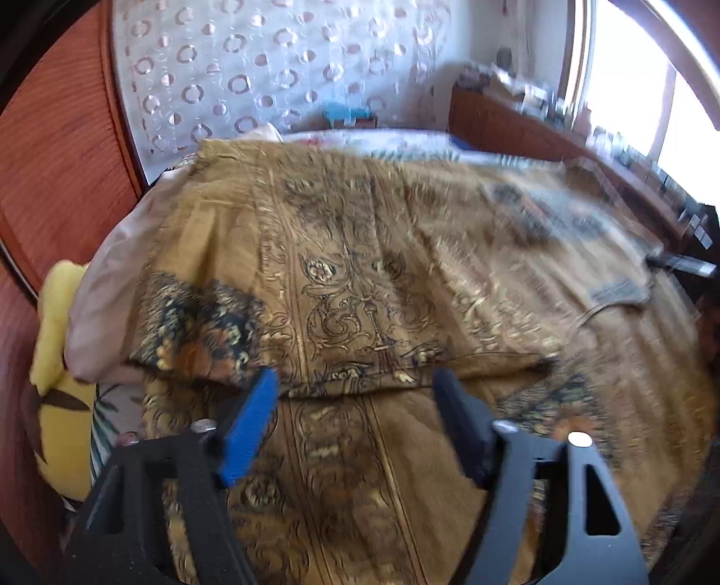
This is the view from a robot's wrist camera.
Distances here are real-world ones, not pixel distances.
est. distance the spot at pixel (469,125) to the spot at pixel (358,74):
0.875 meters.
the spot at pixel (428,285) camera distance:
0.170 meters.
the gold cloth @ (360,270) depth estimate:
0.176 meters.
